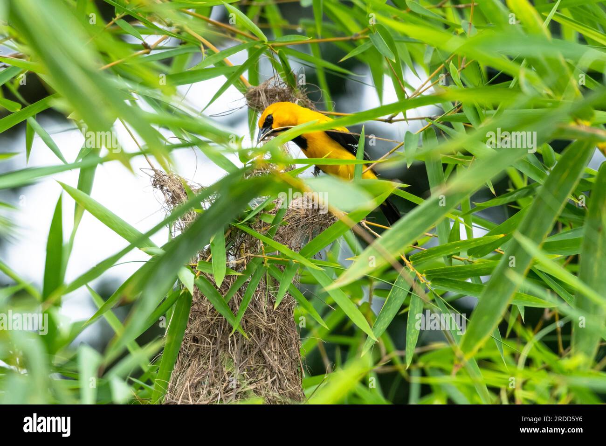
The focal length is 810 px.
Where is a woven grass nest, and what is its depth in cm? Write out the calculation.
Location: (264, 324)
Edge pixels: (232, 401), (266, 81)
Apparent size = sqrt((266 - 232)^2 + (401 - 81)^2) = 322 px
Physical size ≈ 30.1 cm
Distance from the camera = focal length * physical size / apparent size = 810 * 30.1 / 322 = 75.7 cm
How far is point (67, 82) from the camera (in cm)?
48.3
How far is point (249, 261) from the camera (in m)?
0.754
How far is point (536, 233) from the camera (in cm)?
56.8
